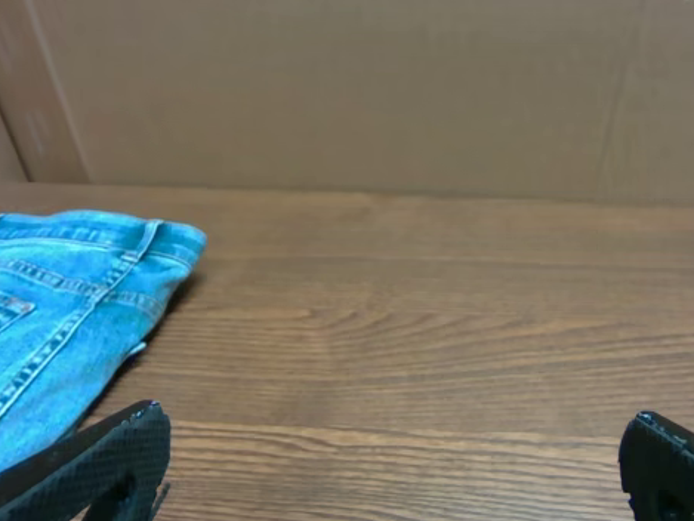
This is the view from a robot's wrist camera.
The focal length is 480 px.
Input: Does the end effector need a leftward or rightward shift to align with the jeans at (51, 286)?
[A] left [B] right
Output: A
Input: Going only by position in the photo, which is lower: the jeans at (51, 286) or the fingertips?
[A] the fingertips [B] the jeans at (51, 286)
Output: A
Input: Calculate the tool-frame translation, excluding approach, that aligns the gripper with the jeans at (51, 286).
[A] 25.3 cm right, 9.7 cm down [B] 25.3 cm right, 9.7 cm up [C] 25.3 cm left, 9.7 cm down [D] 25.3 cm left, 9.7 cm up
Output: C
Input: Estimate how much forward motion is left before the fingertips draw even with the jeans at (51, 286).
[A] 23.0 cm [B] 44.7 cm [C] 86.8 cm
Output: A
